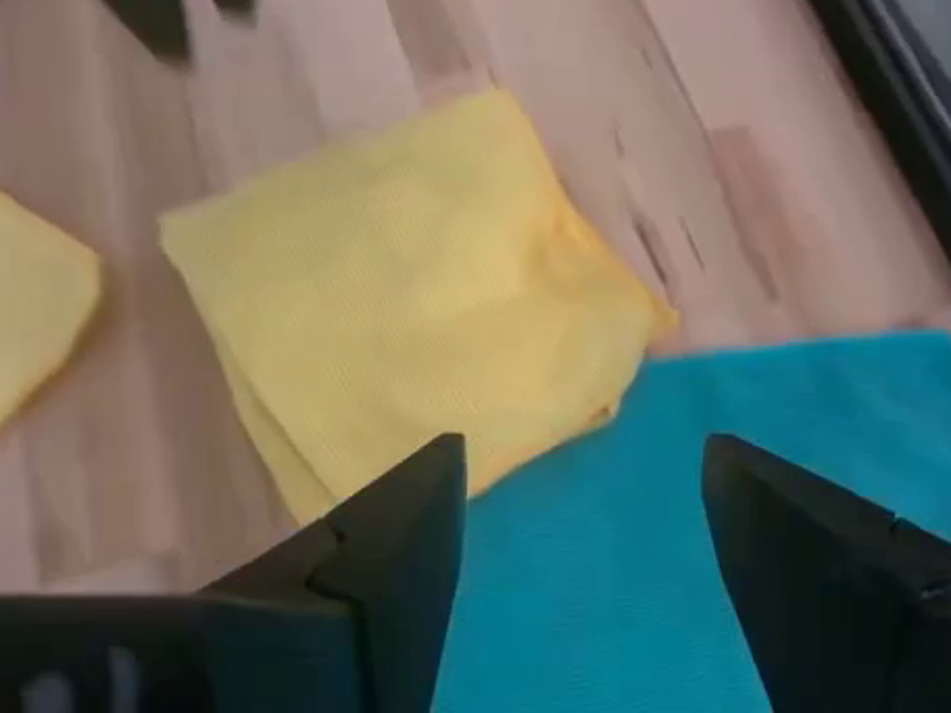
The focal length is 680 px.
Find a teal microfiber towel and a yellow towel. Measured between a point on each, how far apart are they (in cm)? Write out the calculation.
Teal microfiber towel: pixel (595, 630), depth ≈ 24.5 cm
Yellow towel: pixel (424, 307), depth ≈ 27.7 cm
Offset in the image plane ≈ 13.6 cm
Depth offset = 27.7 − 24.5 = 3.2 cm
Distance = √(offset in the image plane² + depth offset²) = √(13.6² + 3.2²) = 14.0 cm
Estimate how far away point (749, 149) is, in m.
0.331
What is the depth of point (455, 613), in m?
0.240
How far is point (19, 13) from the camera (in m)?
0.295
